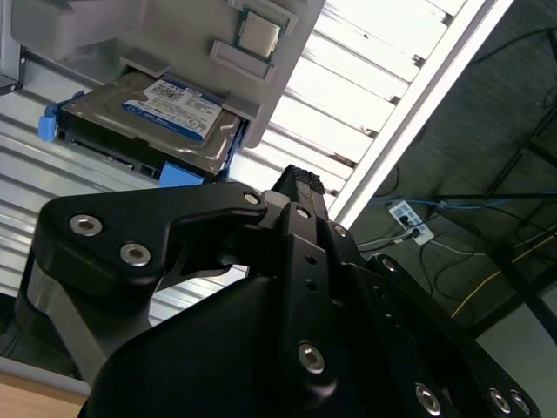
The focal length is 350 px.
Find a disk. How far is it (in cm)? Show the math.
Pixel: (166, 118)
Endpoints: (85, 95), (227, 154)
Size in the image = √((227 - 85)² + (154 - 95)²) = 154 px
True size ≈ 10.1 cm
Distance = focal length × true size / size in the image = 350 × 10.1 / 154 = 23.0 cm
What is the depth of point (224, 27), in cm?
30.8
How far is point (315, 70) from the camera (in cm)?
33.4
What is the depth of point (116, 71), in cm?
33.5
